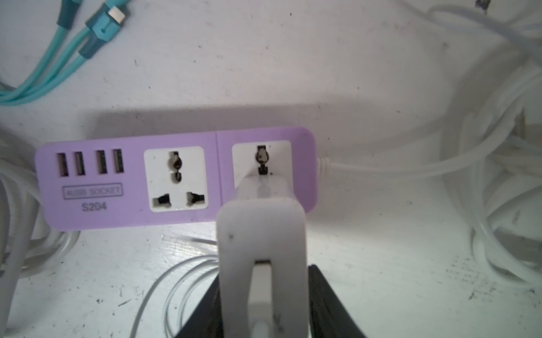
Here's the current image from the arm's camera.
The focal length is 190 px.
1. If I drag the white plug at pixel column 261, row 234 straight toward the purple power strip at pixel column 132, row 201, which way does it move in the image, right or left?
Left.
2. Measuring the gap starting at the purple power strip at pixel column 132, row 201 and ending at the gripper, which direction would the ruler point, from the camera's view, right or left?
Right.
